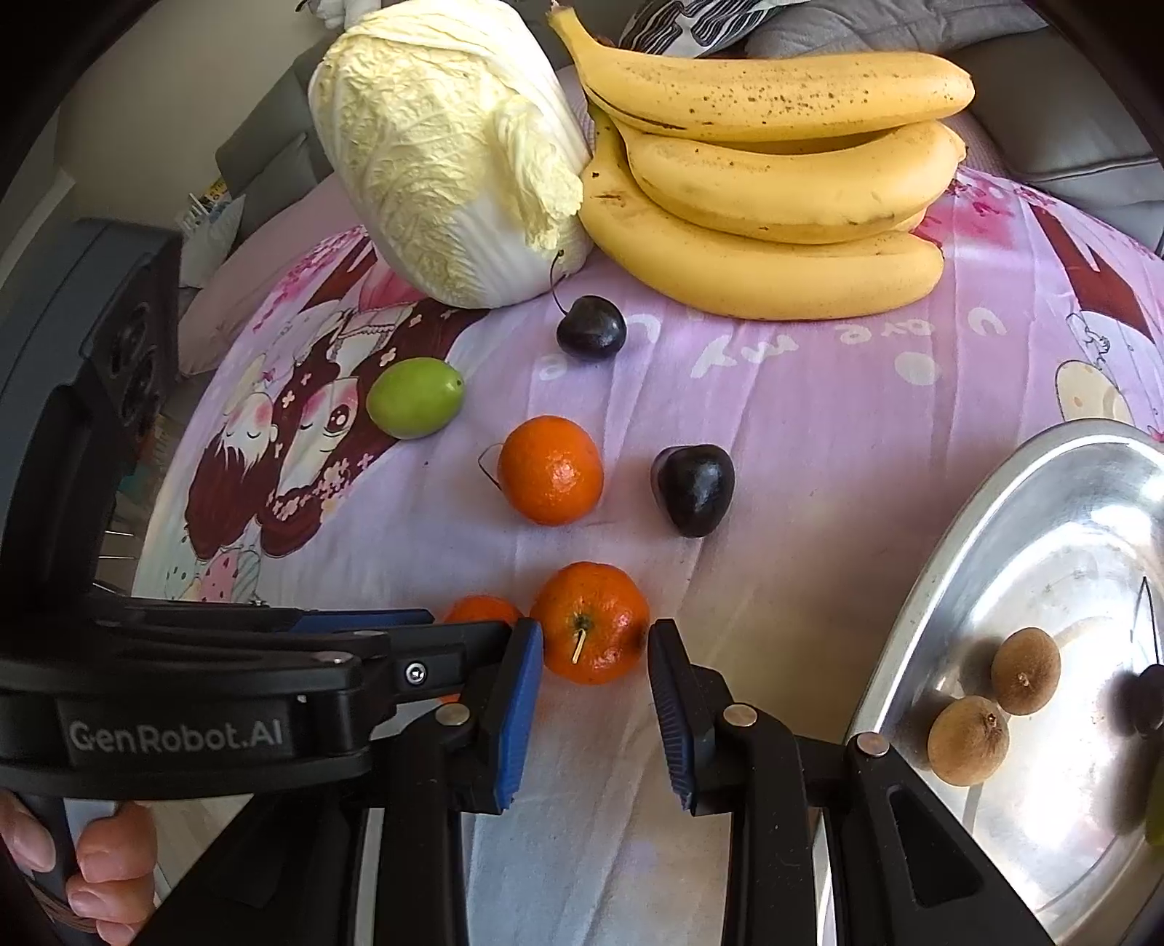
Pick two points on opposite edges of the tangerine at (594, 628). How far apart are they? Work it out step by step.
True size ≈ 3.4 cm
Endpoints: (575, 562), (610, 680)
Size in pixels = √((610 - 575)² + (680 - 562)²) = 123 px
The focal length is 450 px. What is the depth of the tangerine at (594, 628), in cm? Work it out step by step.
Depth = focal length × true size / size in pixels = 450 × 3.4 / 123 = 12.4 cm
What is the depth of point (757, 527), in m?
0.13
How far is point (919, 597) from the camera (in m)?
0.08
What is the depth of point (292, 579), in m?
0.20
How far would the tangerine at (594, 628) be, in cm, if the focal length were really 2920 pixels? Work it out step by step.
Depth = focal length × true size / size in pixels = 2920 × 3.4 / 123 = 80.7 cm
